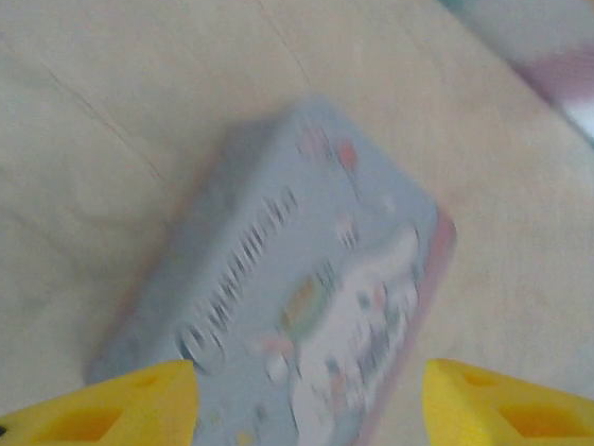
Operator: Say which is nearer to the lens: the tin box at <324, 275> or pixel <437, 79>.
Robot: The tin box at <324, 275>
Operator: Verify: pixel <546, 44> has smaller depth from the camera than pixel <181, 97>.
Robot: Nope
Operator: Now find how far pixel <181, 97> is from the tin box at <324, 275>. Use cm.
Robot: About 12 cm
